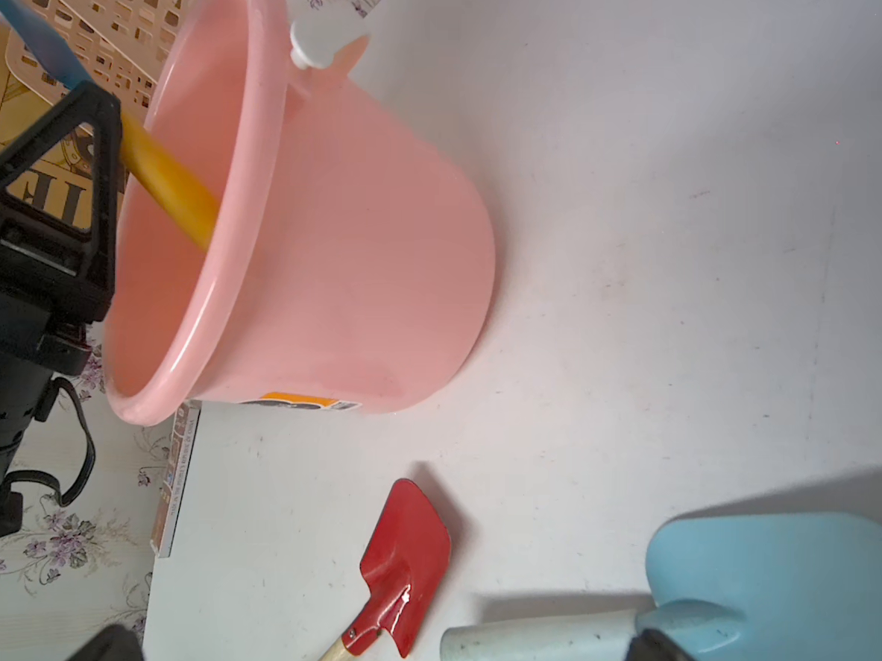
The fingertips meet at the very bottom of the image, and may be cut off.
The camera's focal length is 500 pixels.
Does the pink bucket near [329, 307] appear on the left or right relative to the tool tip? Left.
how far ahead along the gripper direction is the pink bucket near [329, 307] 0.158m.
